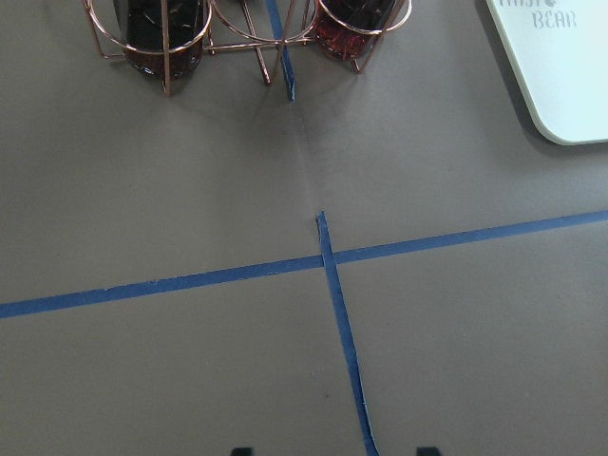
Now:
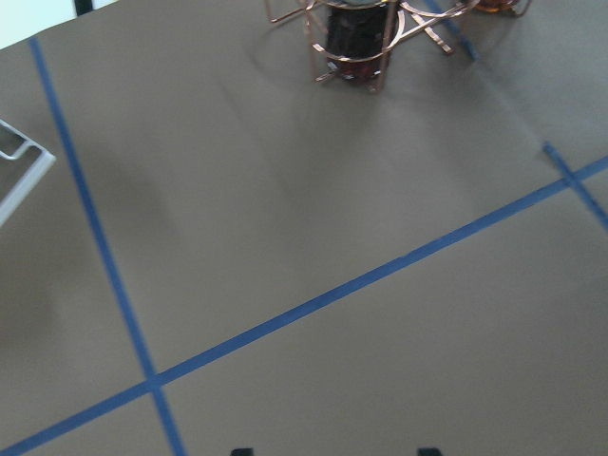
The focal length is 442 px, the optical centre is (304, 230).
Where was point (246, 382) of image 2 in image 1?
out of view
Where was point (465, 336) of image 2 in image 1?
[132, 403]
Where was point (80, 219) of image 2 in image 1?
out of view
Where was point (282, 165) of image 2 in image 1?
[16, 136]
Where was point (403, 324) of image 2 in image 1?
[66, 368]
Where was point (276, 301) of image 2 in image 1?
out of view
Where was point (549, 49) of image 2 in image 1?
[370, 118]
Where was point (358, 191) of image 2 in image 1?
[92, 196]
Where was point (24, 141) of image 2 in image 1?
out of view
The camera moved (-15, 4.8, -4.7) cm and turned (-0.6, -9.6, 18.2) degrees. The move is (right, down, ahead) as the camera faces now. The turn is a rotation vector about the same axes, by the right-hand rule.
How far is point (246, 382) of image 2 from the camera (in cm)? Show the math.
Same point in image 1: out of view, so can't triangulate
Estimated depth ≈ 35.0 cm
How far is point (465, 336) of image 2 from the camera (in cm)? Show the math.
Same point in image 1: (132, 403)
Lens distortion: small
With the camera's turn undone = (132, 403) rotated by (0.6, 9.6, -18.2) degrees = (270, 423)
Parallax in x = 270 - 465 = -195 px
Pixels from centre = 270 - 304 = -34 px
Depth = (focal length * move right - pixels from centre * move ahead) / parallax = (442 * (-15) - (-34) * (-4.7)) / (-195) = (-6630 - 159.8) / (-195) = -6789.8 / (-195) = 34.8 cm
